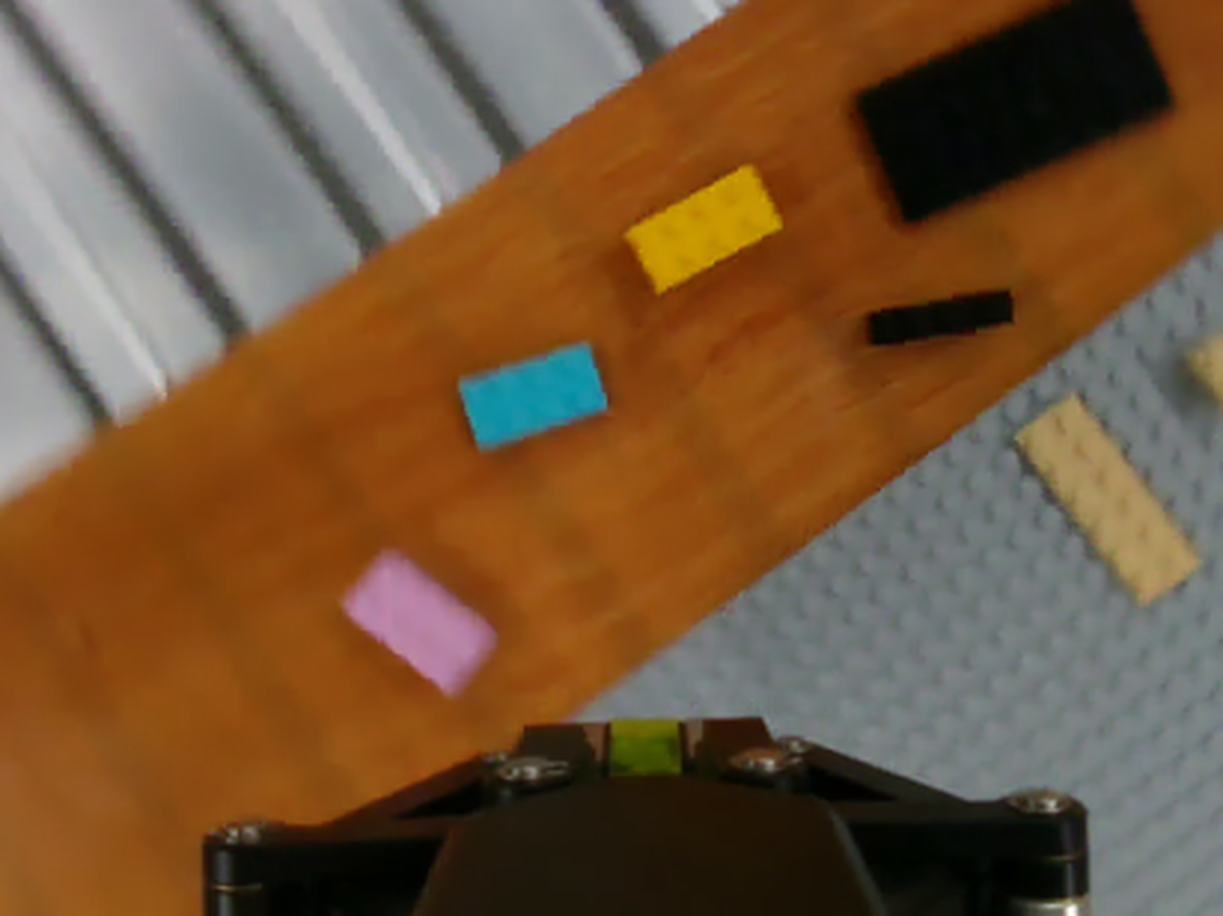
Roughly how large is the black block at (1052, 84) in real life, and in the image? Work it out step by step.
Real size: about 6.4 cm
Endpoints: (881, 160), (1148, 42)
Apparent size = sqrt((1148 - 881)^2 + (160 - 42)^2) = 292 px
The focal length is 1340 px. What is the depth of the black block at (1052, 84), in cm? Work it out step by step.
Depth = focal length * real size / apparent size = 1340 * 6.4 / 292 = 29.4 cm
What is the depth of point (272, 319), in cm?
32.3
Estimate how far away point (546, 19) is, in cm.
31.5
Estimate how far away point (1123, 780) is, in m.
0.314
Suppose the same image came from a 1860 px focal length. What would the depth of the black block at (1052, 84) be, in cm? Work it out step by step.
Depth = focal length * real size / apparent size = 1860 * 6.4 / 292 = 40.8 cm
